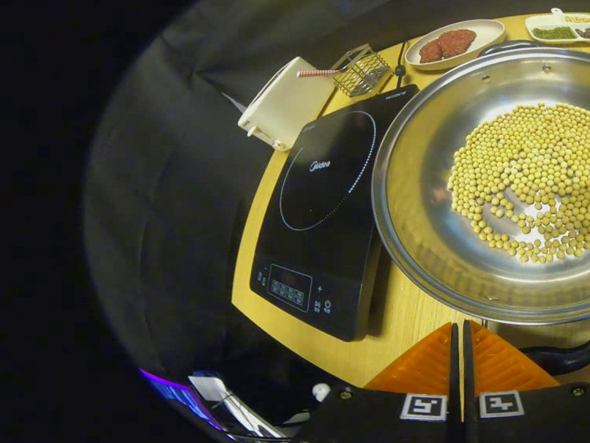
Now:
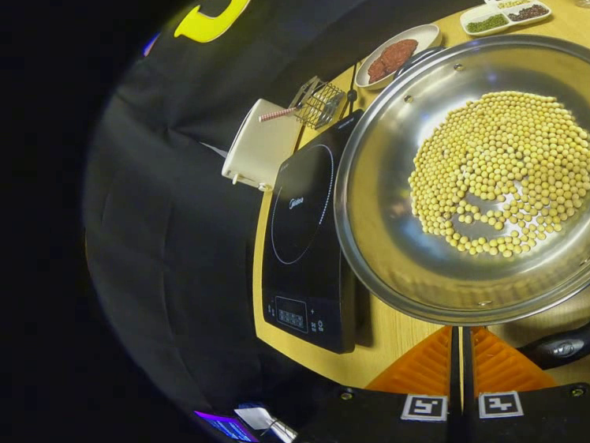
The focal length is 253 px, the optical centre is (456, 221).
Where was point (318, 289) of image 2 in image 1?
[332, 264]
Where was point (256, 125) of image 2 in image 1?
[291, 80]
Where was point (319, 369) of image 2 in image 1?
[298, 349]
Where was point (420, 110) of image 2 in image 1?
[485, 97]
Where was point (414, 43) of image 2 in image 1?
[473, 34]
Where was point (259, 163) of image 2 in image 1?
[281, 120]
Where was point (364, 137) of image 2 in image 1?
[427, 111]
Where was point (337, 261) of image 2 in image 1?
[364, 237]
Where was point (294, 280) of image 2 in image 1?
[301, 250]
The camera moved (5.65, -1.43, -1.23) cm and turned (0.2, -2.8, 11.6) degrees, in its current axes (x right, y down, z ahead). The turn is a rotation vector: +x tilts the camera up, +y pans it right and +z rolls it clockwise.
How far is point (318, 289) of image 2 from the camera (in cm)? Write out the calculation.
Same point in image 1: (332, 264)
Lens distortion: too large to triangulate
Depth by eye: about 25.0 cm
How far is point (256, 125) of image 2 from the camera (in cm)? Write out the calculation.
Same point in image 1: (291, 80)
Lens distortion: too large to triangulate
Depth by eye: about 39.3 cm
